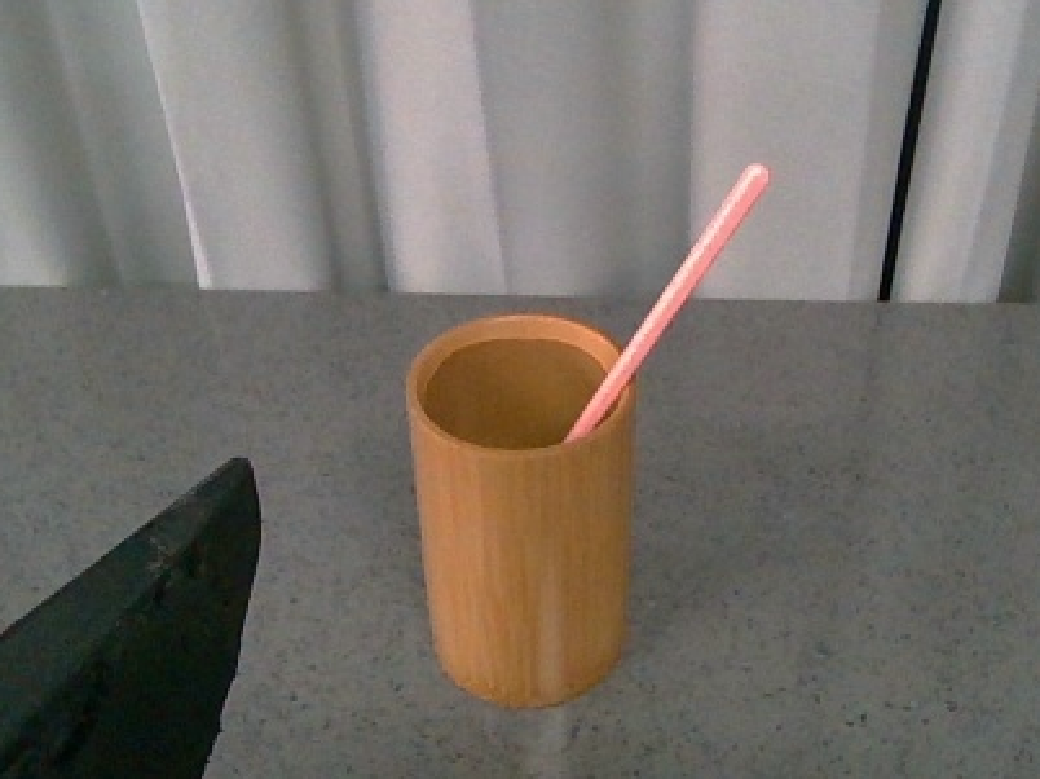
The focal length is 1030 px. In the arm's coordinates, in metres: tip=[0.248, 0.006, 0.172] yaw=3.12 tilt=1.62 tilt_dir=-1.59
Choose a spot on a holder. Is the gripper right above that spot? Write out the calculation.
Holder: pixel (521, 518)
Going straight down, the gripper lands: below the picture
Error right in the picture ≈ -0.032 m
Error up in the picture ≈ 0.182 m
Picture right, in the arm's axes = (cos(yaw), sin(yaw)) = (cos(3.12), sin(3.12)) = (-1.000, 0.022)
Picture up, in the arm's axes = (-sin(yaw), cos(yaw)) = (-0.022, -1.000)
Move = error right × picture right + error up × picture up = -0.032 × (-1.000, 0.022) + 0.182 × (-0.022, -1.000) = (0.028, -0.183) m
New position = tip + move = (0.248, 0.006) + (0.028, -0.183) = (0.276, -0.177) m
Distance to move = √(0.028² + (-0.183)²) = 0.185 m
Lined up (within 0.02 m)? 0.185 ≥ 0.02, so no
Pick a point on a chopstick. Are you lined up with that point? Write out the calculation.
Chopstick: pixel (663, 304)
Going straight down, the gripper lands: below the picture
Error right in the picture ≈ 0.016 m
Error up in the picture ≈ 0.214 m
Picture right, in the arm's axes = (cos(yaw), sin(yaw)) = (cos(3.12), sin(3.12)) = (-1.000, 0.022)
Picture up, in the arm's axes = (-sin(yaw), cos(yaw)) = (-0.022, -1.000)
Move = error right × picture right + error up × picture up = 0.016 × (-1.000, 0.022) + 0.214 × (-0.022, -1.000) = (-0.021, -0.214) m
New position = tip + move = (0.248, 0.006) + (-0.021, -0.214) = (0.227, -0.208) m
Distance to move = √((-0.021)² + (-0.214)²) = 0.215 m
Lined up (within 0.02 m)? 0.215 ≥ 0.02, so no
